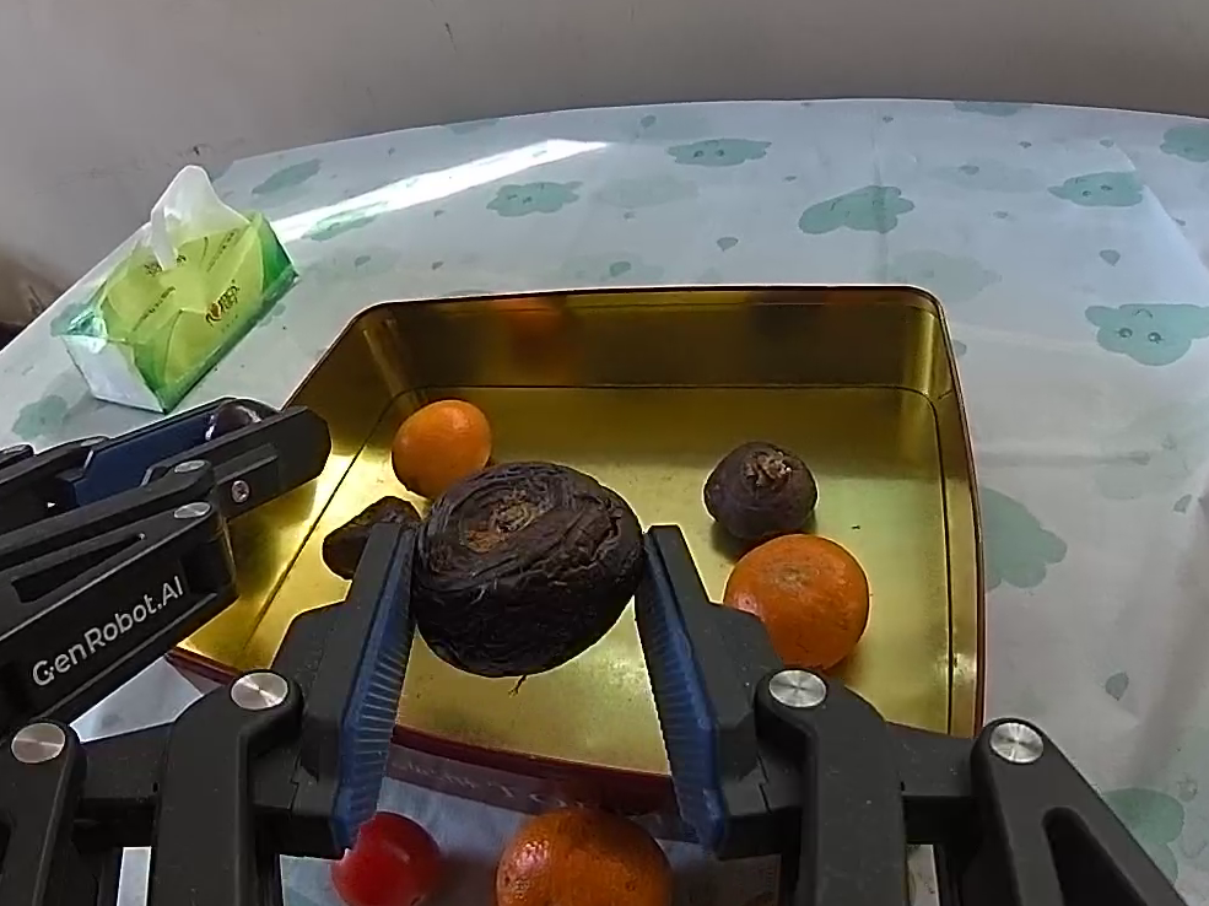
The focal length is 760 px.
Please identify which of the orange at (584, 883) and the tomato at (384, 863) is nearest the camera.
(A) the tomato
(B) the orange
B
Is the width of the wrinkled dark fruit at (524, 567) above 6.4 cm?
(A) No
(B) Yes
A
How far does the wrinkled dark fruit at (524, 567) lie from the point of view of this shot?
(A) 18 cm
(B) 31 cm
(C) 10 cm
C
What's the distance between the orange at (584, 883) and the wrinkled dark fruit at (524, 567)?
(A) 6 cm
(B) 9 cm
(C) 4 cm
B
